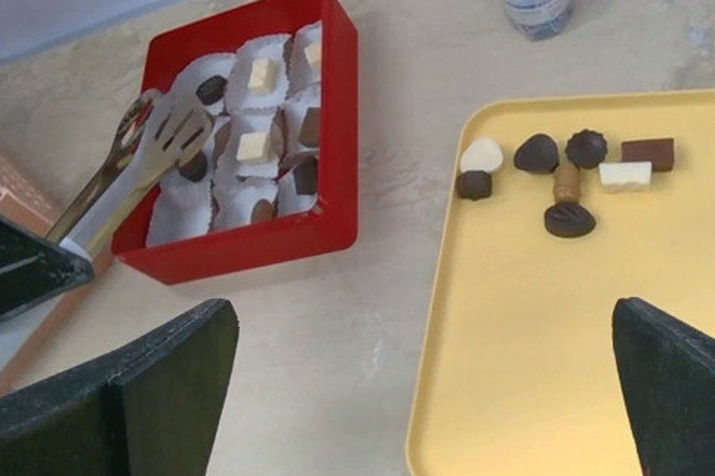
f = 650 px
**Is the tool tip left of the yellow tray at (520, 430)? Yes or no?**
Yes.

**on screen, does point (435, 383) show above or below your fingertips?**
Below.

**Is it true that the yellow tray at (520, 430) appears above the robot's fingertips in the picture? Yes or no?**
No.

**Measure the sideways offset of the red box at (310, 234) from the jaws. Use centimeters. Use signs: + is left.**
9.1

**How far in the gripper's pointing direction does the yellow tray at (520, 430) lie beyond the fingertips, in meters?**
0.087

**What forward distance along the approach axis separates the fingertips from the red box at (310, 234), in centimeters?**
23.8

